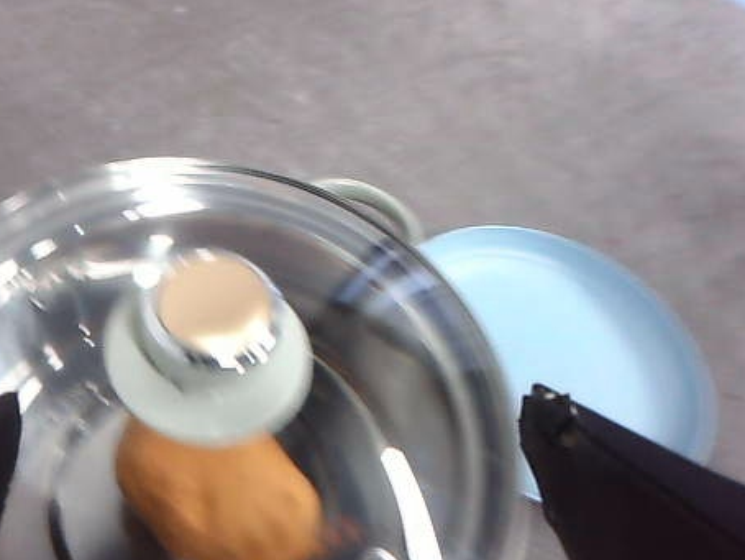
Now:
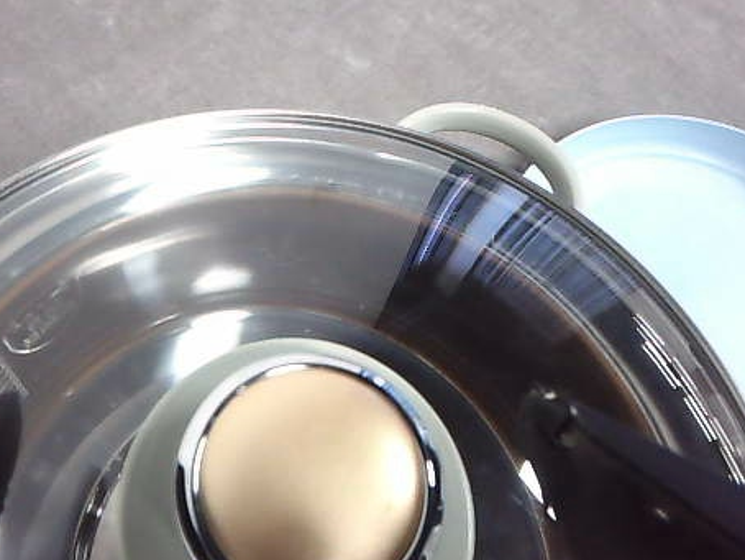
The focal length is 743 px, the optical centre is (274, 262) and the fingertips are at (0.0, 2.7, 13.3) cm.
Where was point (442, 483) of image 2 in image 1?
[283, 324]
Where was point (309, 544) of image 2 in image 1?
[211, 328]
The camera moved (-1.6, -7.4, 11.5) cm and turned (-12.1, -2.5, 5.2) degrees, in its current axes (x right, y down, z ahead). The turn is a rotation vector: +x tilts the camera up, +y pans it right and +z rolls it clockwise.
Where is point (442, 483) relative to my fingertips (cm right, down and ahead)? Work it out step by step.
Same point in image 1: (283, 324)
Lens distortion: small
Without the rotation = (283, 324) rotated by (12.1, 2.5, -5.2) degrees = (314, 164)
Shift in y = 164 - 483 = -319 px
Pixels from centre = 164 - 262 = -98 px
Depth = (focal length * move down - pixels from centre * move ahead) / shift = (743 * (-7.4) - (-98) * 11.5) / (-319) = (-5498.2 - (-1127)) / (-319) = -4371.2 / (-319) = 13.7 cm
Right of the camera = (x - centre x) * depth / focal length = (442 - 274) * 13.7 / 743 = 3.1 cm
Down from the camera = (y - centre y) * depth / focal length = (483 - 262) * 13.7 / 743 = 4.1 cm
Offset = (right, down, depth) - fingertips = (3.1, 4.1, 13.7) - (0.0, 2.7, 13.3) = (3.1, 1.4, 0.4) cm
Between the fingers? maybe
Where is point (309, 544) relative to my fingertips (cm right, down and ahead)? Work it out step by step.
Same point in image 1: (211, 328)
Lens distortion: small
Without the rotation = (211, 328) rotated by (12.1, 2.5, -5.2) degrees = (243, 175)
Shift in y = 175 - 544 = -369 px
Pixels from centre = 175 - 262 = -87 px
Depth = (focal length * move down - pixels from centre * move ahead) / shift = (743 * (-7.4) - (-87) * 11.5) / (-369) = (-5498.2 - (-1000.5)) / (-369) = -4497.7 / (-369) = 12.2 cm
Right of the camera = (x - centre x) * depth / focal length = (309 - 274) * 12.2 / 743 = 0.6 cm
Down from the camera = (y - centre y) * depth / focal length = (544 - 262) * 12.2 / 743 = 4.6 cm
Offset = (right, down, depth) - fingertips = (0.6, 4.6, 12.2) - (0.0, 2.7, 13.3) = (0.6, 1.9, -1.1) cm
Between the fingers? maybe
